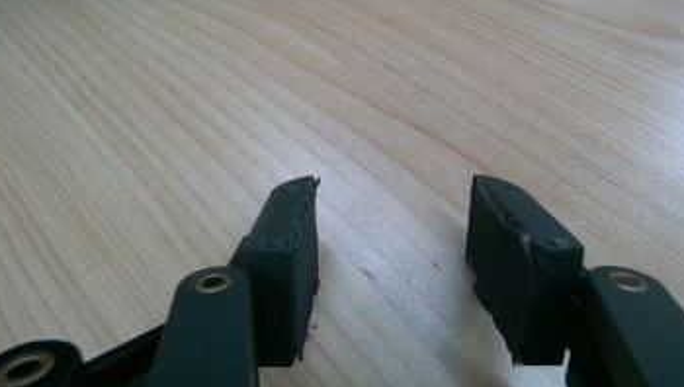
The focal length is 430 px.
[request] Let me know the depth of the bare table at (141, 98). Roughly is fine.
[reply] 15 centimetres.
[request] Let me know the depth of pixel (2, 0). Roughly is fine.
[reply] 19 centimetres.
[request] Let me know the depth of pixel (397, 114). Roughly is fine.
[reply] 14 centimetres.
